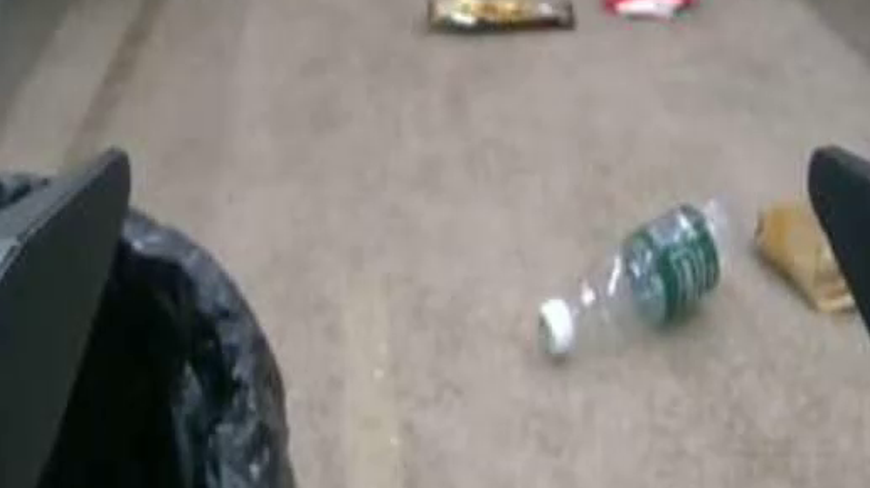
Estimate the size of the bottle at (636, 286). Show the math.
True size ≈ 16.9 cm
Edge pixels: (542, 345), (728, 229)
Size in the image = √((728 − 542)² + (345 − 229)²) = 219 px
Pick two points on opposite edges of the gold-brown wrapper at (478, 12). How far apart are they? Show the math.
True size ≈ 20.1 cm
Edge pixels: (428, 12), (572, 12)
Size in the image = 572 − 428 = 144 px
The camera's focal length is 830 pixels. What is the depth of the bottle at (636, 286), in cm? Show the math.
Depth = focal length × true size / size in the image = 830 × 16.9 / 219 = 64.1 cm
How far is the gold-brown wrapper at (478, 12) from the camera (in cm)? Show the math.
Depth = focal length × true size / size in the image = 830 × 20.1 / 144 = 115.9 cm
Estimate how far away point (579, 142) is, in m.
0.914
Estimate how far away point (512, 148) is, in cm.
91.5
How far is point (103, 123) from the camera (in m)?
1.052
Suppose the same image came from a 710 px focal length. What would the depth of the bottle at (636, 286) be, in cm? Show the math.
Depth = focal length × true size / size in the image = 710 × 16.9 / 219 = 54.8 cm
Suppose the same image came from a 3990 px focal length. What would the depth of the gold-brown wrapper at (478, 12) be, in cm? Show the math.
Depth = focal length × true size / size in the image = 3990 × 20.1 / 144 = 556.9 cm
